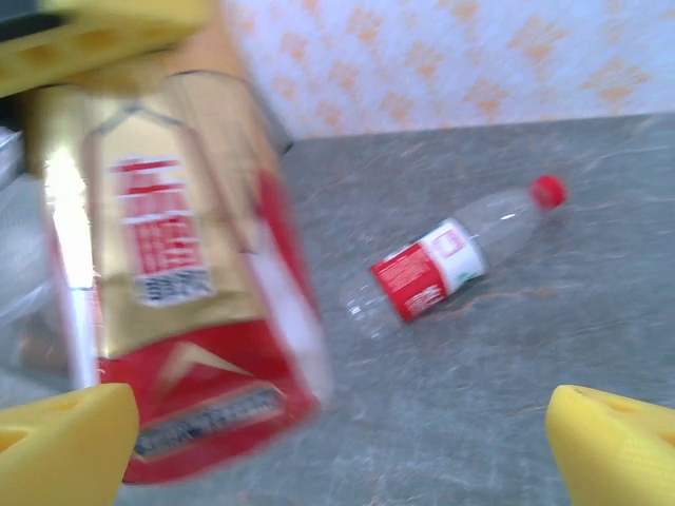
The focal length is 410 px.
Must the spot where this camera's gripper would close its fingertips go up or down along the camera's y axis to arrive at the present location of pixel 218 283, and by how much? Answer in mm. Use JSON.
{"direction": "up", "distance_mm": 27}

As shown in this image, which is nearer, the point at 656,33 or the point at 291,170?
the point at 656,33

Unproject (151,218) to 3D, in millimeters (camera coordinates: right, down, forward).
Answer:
(-48, -8, 103)

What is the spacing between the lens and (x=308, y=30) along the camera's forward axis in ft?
1.99

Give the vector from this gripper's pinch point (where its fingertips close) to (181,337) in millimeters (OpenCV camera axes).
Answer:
(-39, -14, 6)

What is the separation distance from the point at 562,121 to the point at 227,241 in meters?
0.50

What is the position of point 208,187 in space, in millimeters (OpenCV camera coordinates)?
(-35, -17, 109)

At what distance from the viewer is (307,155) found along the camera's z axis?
732mm

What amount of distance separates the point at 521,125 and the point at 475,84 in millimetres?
79

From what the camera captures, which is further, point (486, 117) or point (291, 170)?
point (291, 170)

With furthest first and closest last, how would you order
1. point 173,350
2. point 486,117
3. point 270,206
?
point 486,117
point 270,206
point 173,350

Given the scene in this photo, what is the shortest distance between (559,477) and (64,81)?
12.81 inches

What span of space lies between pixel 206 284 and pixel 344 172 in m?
0.55

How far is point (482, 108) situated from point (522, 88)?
2.37 inches

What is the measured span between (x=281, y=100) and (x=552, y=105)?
1.527 feet

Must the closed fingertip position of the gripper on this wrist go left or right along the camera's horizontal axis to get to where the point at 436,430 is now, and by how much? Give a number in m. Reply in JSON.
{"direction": "right", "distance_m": 0.073}

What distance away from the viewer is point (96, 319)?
9.9 cm

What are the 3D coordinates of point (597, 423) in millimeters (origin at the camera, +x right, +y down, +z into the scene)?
(48, 33, 77)

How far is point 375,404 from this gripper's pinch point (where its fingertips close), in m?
0.28

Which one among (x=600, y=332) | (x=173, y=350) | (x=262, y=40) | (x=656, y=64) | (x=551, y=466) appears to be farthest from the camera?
(x=262, y=40)

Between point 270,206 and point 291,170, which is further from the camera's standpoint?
point 291,170

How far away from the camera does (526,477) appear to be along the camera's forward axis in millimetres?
272

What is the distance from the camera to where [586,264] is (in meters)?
0.35

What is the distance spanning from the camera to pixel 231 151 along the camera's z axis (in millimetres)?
117

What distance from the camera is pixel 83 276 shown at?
0.328 feet

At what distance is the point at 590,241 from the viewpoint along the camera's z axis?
36.6 centimetres

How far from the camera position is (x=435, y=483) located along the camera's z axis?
0.29m
